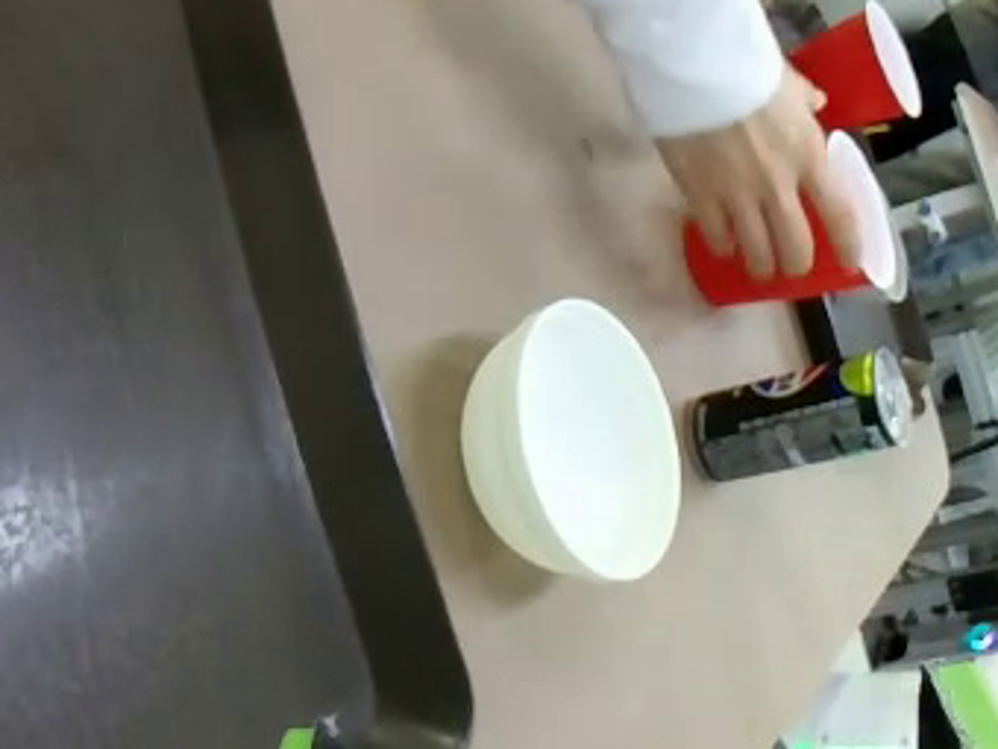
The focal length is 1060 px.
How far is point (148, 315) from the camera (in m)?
0.31
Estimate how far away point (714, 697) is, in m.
0.52
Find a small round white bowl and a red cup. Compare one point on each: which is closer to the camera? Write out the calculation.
Small round white bowl: pixel (570, 439), depth ~ 42.5 cm
Red cup: pixel (726, 283), depth ~ 61.4 cm
Comparison: 42.5 < 61.4
Closer to the camera: small round white bowl
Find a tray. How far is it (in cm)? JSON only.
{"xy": [36, 518], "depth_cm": 26.0}
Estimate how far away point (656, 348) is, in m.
0.57
